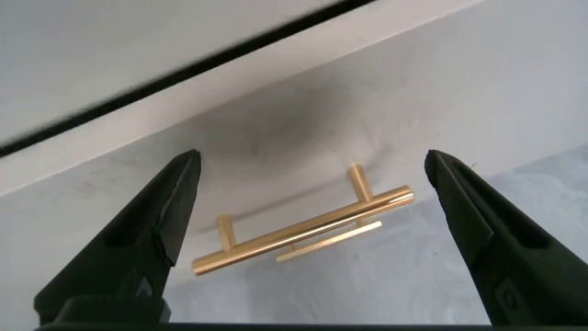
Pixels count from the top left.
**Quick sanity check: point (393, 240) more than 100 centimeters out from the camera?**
No

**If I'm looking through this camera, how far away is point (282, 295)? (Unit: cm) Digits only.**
61.8

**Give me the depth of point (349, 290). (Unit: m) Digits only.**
0.589

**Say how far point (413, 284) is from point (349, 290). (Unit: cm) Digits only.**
12.1

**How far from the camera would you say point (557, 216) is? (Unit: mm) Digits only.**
542

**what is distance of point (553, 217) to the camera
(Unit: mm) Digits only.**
543

